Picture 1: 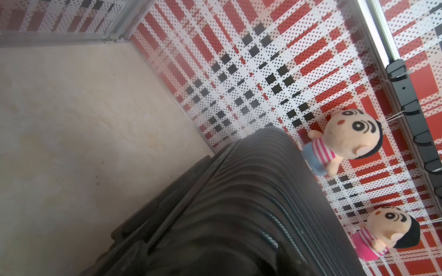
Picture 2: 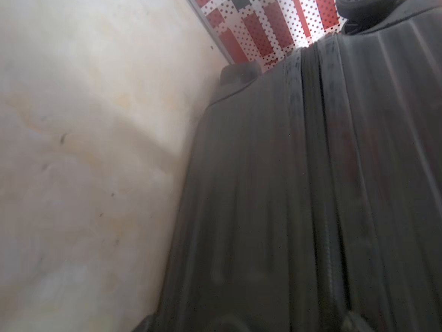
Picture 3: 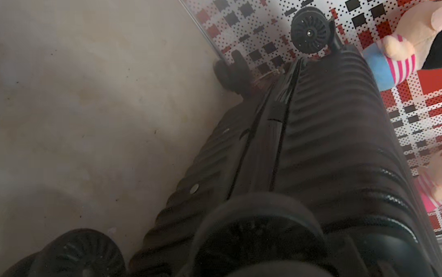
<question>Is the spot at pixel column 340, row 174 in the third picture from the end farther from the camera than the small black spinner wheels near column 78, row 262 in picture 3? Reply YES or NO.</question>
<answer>YES.</answer>
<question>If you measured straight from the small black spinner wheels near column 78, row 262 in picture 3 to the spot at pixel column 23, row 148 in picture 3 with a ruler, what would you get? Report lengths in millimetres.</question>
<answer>About 100 mm.</answer>
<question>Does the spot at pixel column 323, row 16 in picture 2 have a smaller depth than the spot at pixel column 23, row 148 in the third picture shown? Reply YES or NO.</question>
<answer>NO.</answer>
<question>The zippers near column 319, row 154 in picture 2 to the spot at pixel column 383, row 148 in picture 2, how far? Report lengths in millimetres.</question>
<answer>About 33 mm.</answer>
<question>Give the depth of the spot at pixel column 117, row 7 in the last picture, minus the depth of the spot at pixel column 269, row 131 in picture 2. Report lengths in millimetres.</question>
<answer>153 mm.</answer>
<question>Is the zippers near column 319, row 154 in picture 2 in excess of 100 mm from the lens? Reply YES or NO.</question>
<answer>YES.</answer>
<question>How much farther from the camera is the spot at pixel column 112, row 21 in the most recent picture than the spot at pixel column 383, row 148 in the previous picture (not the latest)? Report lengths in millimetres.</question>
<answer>188 mm.</answer>
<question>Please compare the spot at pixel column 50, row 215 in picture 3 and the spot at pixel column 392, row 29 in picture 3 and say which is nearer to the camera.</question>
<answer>The spot at pixel column 50, row 215 in picture 3.</answer>
